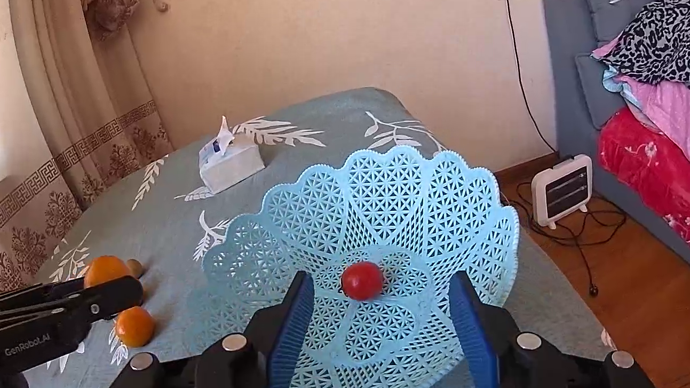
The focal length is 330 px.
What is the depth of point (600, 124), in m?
1.135
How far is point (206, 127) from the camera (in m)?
1.171
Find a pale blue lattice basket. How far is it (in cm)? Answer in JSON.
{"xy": [425, 219], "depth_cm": 24.3}
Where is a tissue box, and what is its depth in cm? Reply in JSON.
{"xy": [220, 171], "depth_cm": 43.4}
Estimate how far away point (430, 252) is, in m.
0.229
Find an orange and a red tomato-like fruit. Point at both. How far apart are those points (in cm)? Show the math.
Orange: at (134, 325), depth ≈ 21.6 cm
Red tomato-like fruit: at (362, 279), depth ≈ 20.6 cm
Gap in the image plane ≈ 21.5 cm
Depth gap = 21.6 - 20.6 = 1.0 cm
Total distance = √(gap in the image plane² + depth gap²) = √(21.5² + 1.0²) = 21.5 cm
